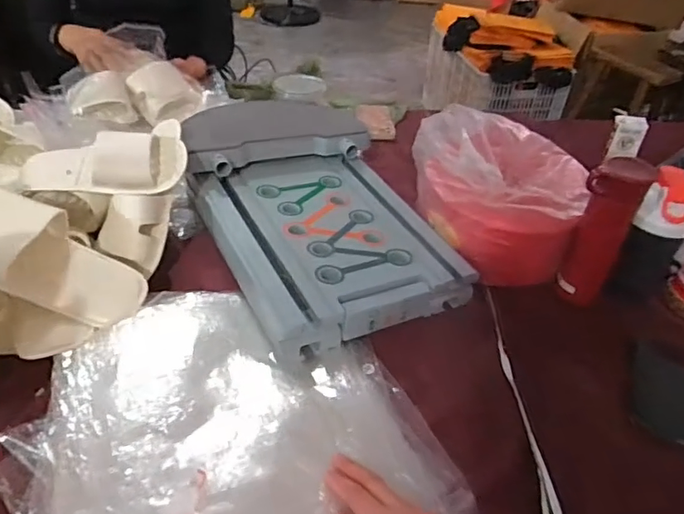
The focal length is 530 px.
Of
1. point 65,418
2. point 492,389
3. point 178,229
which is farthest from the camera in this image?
point 178,229

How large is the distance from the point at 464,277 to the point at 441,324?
0.250 ft

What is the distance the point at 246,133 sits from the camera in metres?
1.013

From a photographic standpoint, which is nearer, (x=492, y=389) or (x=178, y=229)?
(x=492, y=389)

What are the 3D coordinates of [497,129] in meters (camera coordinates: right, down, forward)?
(0.245, -0.200, 0.824)

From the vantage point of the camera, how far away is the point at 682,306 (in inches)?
31.80

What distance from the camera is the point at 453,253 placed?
784 millimetres

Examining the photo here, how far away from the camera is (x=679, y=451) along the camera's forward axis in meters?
0.651

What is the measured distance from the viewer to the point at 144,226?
0.781m

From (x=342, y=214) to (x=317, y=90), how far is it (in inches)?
20.68

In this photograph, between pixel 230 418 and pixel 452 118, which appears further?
pixel 452 118

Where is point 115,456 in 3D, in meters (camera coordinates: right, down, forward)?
(-0.218, 0.193, 0.514)

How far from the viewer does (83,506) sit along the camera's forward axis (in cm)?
47.8

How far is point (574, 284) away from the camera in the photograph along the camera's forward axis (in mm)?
821

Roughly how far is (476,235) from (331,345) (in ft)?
0.930

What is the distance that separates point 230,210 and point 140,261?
14.9 centimetres

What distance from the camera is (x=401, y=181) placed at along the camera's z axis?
1034mm

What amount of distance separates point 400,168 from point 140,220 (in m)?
0.524

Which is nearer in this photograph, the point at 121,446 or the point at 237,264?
the point at 121,446

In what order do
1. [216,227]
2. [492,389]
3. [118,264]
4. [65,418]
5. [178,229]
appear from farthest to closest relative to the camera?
[178,229] → [216,227] → [118,264] → [492,389] → [65,418]

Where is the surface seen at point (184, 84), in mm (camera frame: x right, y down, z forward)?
(-333, -366, 1155)

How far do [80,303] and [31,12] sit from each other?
1022mm

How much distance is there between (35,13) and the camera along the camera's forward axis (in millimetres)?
1349
